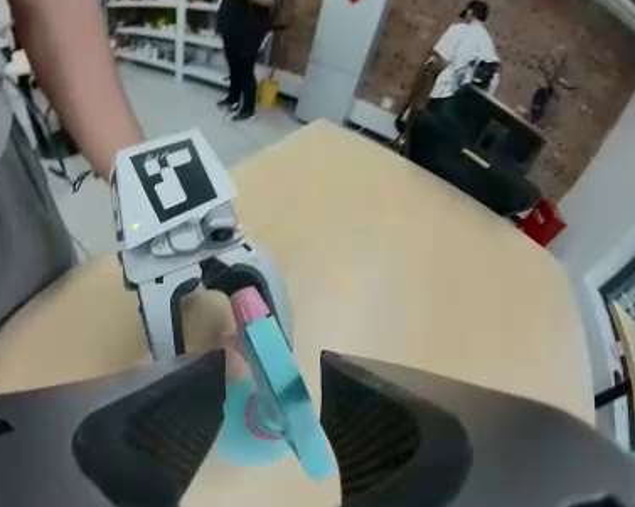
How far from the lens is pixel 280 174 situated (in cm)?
51.1

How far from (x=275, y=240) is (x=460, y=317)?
1.148ft

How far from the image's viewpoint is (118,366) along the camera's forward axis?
0.751 ft

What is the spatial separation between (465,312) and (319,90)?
243.3cm

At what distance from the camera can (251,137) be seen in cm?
204.0

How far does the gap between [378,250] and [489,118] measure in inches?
21.09

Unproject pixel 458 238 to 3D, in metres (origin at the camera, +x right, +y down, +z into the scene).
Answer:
(0.331, -0.031, 0.575)

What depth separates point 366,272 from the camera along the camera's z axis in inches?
16.79

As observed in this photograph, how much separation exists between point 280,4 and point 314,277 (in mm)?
3326

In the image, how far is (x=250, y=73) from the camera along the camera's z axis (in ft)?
6.107

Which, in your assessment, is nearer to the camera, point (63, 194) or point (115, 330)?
point (115, 330)

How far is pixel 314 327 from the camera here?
1.117 feet

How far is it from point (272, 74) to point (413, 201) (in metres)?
2.920

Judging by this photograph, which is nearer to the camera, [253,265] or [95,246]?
[253,265]

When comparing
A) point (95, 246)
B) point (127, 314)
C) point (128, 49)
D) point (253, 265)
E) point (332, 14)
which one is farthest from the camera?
point (128, 49)

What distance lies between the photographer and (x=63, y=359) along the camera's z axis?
0.202 meters

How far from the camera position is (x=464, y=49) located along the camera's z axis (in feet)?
4.697

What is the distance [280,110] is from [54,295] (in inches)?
111.31

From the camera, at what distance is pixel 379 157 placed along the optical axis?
692 millimetres

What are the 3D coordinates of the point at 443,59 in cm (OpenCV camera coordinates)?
(100.3, -139.3, 154.3)

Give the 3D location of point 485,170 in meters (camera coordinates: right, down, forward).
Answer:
(0.519, -0.236, 0.702)

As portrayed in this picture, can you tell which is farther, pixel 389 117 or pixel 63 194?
pixel 389 117

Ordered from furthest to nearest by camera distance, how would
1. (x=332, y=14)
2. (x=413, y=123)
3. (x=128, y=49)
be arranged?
(x=128, y=49)
(x=332, y=14)
(x=413, y=123)
